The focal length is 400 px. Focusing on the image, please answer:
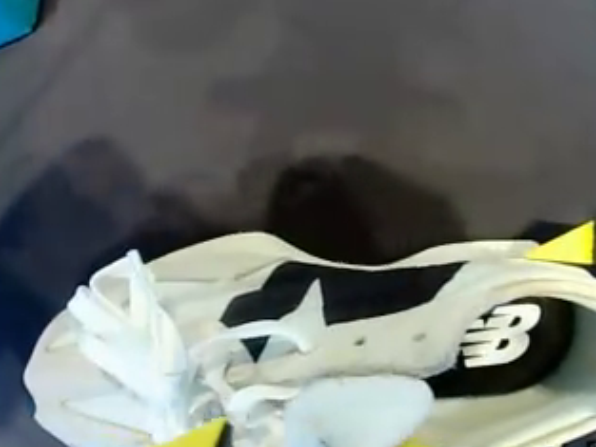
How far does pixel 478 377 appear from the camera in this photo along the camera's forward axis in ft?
0.549

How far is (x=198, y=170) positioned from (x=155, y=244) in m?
0.045

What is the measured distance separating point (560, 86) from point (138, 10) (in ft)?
0.867

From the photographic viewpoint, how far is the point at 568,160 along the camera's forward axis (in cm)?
20.8

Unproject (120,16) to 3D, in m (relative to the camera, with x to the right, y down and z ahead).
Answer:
(-0.105, -0.129, 0.205)

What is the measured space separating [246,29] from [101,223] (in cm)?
13.4

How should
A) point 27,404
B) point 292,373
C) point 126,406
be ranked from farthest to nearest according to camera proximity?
1. point 27,404
2. point 126,406
3. point 292,373

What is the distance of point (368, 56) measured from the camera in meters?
0.207

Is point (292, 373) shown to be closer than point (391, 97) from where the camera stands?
Yes

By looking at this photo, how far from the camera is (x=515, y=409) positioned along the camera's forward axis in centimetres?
14.9

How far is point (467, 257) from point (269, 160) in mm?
115

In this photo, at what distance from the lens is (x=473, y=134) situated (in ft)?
0.680

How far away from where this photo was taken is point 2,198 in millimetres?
202

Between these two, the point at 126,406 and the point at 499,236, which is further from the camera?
the point at 499,236

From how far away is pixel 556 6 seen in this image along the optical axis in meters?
0.209

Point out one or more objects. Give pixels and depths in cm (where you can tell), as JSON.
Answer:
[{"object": "raised tongue", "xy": [324, 440]}, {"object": "dark insole", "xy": [520, 349], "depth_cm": 16.6}]

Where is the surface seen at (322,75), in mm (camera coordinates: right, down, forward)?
(13, -80, 206)

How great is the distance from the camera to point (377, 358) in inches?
4.26
